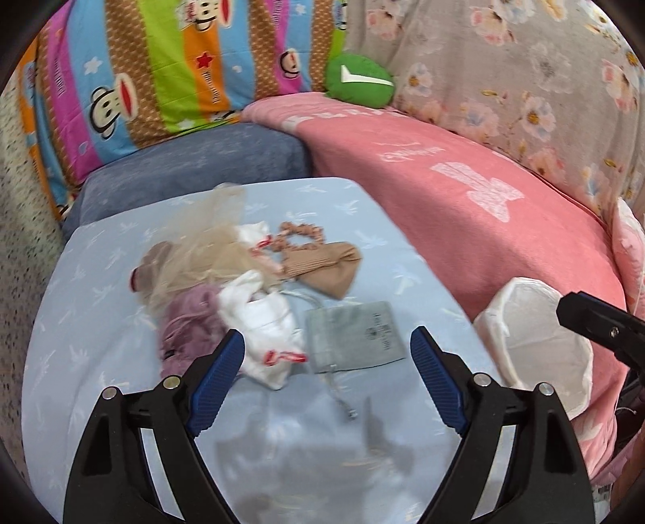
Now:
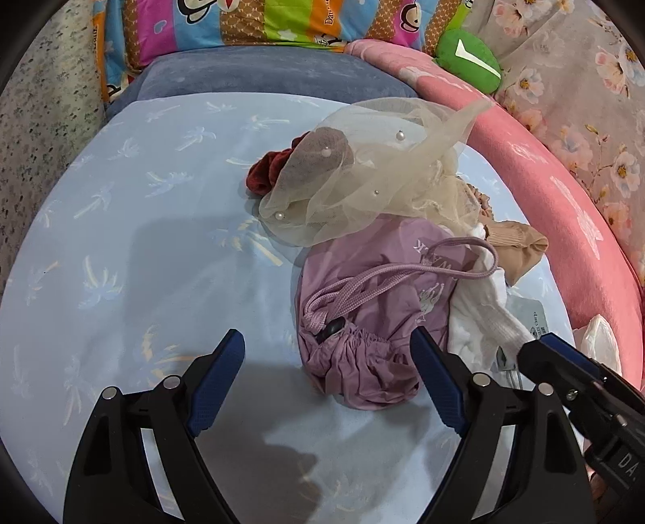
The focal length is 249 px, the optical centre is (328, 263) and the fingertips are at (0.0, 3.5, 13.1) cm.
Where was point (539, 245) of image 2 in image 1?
[348, 256]
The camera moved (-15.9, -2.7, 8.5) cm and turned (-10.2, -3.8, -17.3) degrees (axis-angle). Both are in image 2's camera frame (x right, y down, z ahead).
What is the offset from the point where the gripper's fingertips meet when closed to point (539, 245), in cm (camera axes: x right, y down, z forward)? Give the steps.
Match in image 1: (348, 256)
Lens distortion: too large to triangulate
Depth ≈ 17.8 cm
Right of the camera ≈ 20.8 cm
Down from the camera ≈ -1.8 cm
Offset = (right, down, depth) - fingertips = (20.8, -1.8, 17.8) - (0.0, 3.5, 13.1) = (20.8, -5.3, 4.7) cm
Would the fingertips close on that exact spot? no
